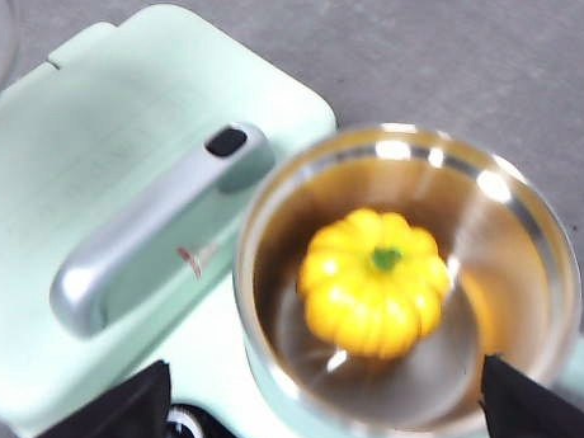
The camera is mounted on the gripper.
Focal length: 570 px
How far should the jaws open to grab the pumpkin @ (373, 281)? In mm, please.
Approx. 79mm.
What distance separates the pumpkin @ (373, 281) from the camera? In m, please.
Approx. 0.29m.
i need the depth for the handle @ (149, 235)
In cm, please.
Approx. 27cm.
